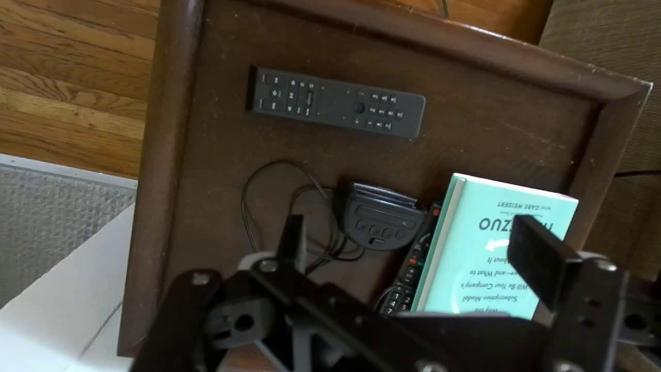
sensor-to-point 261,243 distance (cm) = 43.9
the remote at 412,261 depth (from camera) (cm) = 43.5
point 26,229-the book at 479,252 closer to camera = book at 479,252
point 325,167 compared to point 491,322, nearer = point 491,322
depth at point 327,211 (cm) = 43.5
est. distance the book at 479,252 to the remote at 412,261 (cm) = 7.4
